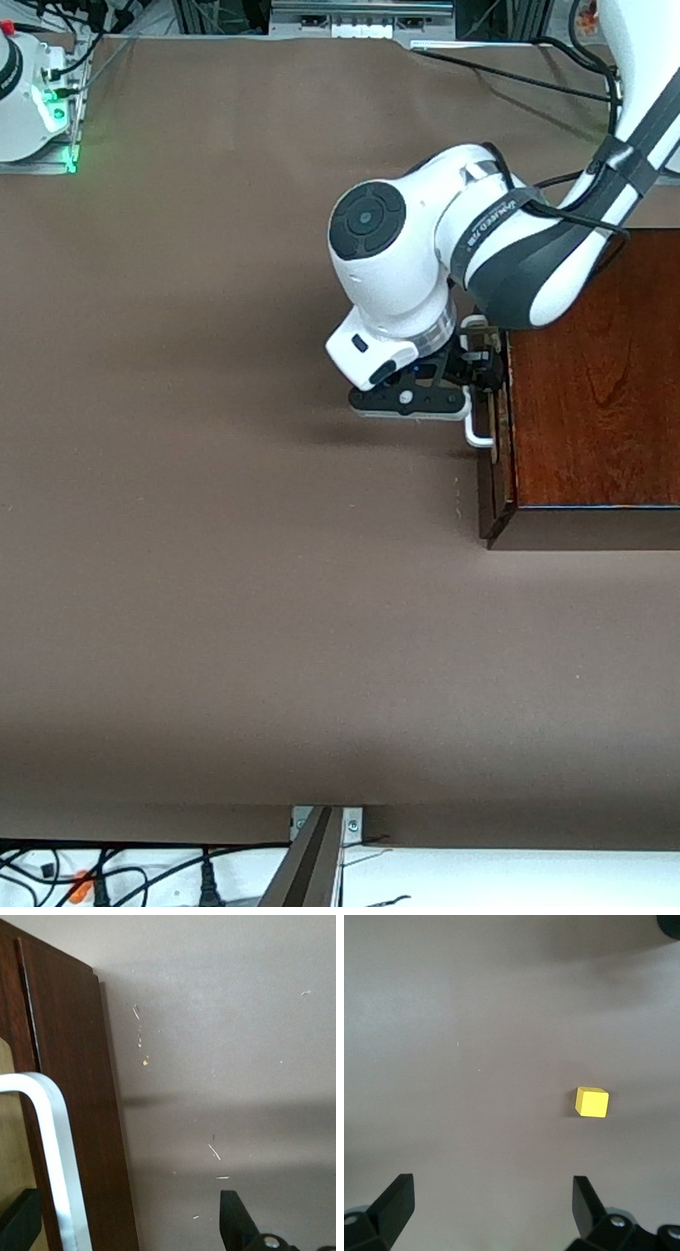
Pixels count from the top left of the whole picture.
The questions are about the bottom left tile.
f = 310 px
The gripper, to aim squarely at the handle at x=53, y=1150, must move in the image up.
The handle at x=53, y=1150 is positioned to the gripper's left.
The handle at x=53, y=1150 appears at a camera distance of thirteen centimetres.
